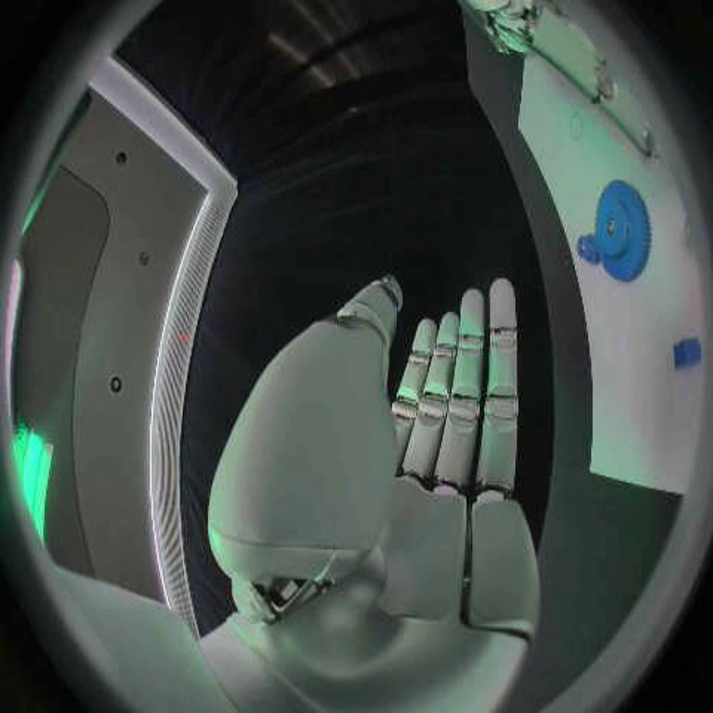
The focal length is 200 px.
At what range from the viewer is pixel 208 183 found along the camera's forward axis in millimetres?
867

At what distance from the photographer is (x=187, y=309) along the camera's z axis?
807mm

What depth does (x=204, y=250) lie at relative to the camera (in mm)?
864

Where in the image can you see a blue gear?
(623, 230)
